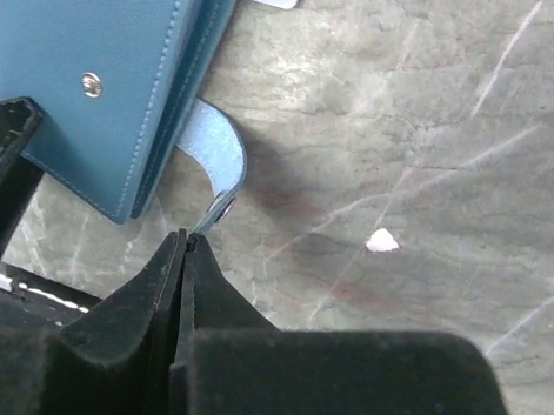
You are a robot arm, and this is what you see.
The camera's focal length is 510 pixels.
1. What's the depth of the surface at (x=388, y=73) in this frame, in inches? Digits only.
5.7
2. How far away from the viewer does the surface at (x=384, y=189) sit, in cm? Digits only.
16.3
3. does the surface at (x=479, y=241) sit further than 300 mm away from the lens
No.
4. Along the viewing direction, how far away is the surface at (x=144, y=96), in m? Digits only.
0.155
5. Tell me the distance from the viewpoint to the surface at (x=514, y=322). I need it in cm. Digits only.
17.0
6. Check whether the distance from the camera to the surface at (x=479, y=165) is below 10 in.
Yes.
